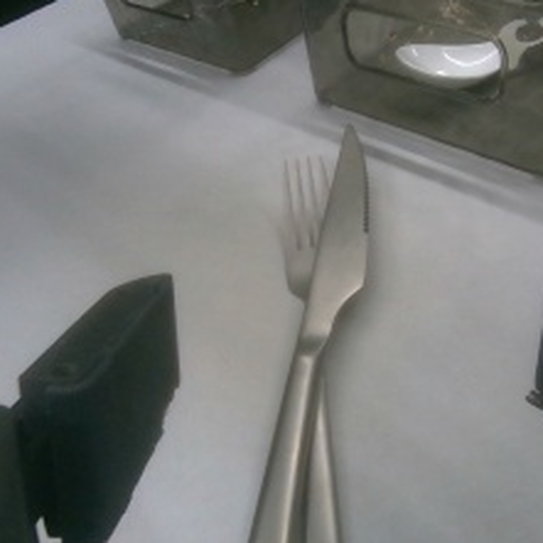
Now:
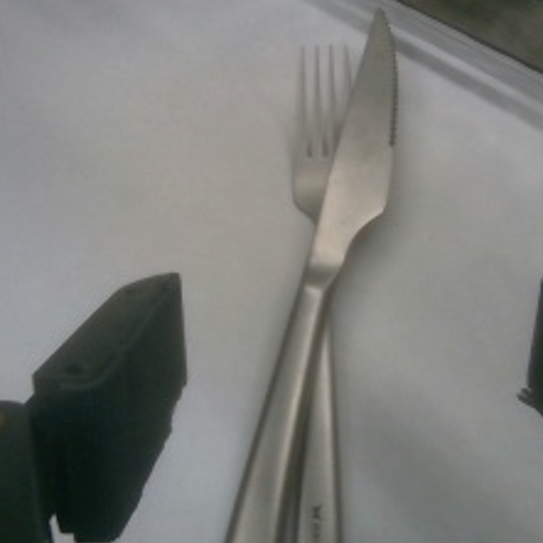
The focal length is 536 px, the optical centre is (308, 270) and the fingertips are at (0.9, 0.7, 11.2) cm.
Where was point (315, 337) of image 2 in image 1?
[310, 398]
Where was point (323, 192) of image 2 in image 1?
[311, 277]
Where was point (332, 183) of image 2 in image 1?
[319, 267]
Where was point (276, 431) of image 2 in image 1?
[279, 483]
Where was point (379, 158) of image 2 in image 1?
[356, 243]
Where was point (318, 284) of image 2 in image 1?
[309, 353]
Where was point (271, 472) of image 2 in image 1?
[276, 521]
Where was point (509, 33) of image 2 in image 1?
[462, 131]
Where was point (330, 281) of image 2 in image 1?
[320, 349]
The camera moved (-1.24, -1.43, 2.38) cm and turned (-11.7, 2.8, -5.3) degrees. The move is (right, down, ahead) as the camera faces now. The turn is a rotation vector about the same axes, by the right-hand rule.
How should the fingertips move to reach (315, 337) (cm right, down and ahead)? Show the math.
Match in image 1: (310, 398)
Lens distortion: small
Without the rotation = (310, 398) rotated by (11.7, -2.8, 5.3) degrees = (277, 285)
Disparity in y = 285 - 337 = -52 px
Pixels from centre = 285 - 270 = 15 px
Depth = (focal length * move down - pixels from centre * move ahead) / disparity = (536 * (-1.43) - 15 * 2.38) / (-52) = (-766.48 - 35.7) / (-52) = -802.18 / (-52) = 15.4 cm
Right of the camera = (x - centre x) * depth / focal length = (315 - 308) * 15.4 / 536 = 0.2 cm
Down from the camera = (y - centre y) * depth / focal length = (337 - 270) * 15.4 / 536 = 1.9 cm
From the fingertips = (right, down, depth) - fingertips = (0.2, 1.9, 15.4) - (0.9, 0.7, 11.2) = (-0.7, 1.2, 4.2) cm
Would closing now pinch that exact spot? no
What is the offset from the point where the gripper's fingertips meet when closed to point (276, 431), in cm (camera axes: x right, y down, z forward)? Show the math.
Match in image 1: (279, 483)
Lens distortion: small
Without the rotation = (279, 483) rotated by (11.7, -2.8, 5.3) degrees = (241, 361)
Disparity in y = 361 - 431 = -70 px
Pixels from centre = 361 - 270 = 91 px
Depth = (focal length * move down - pixels from centre * move ahead) / disparity = (536 * (-1.43) - 91 * 2.38) / (-70) = (-766.48 - 216.58) / (-70) = -983.06 / (-70) = 14.0 cm
Right of the camera = (x - centre x) * depth / focal length = (276 - 308) * 14.0 / 536 = -0.8 cm
Down from the camera = (y - centre y) * depth / focal length = (431 - 270) * 14.0 / 536 = 4.2 cm
From the fingertips = (right, down, depth) - fingertips = (-0.8, 4.2, 14.0) - (0.9, 0.7, 11.2) = (-1.7, 3.5, 2.8) cm
Would closing now pinch that exact spot? no
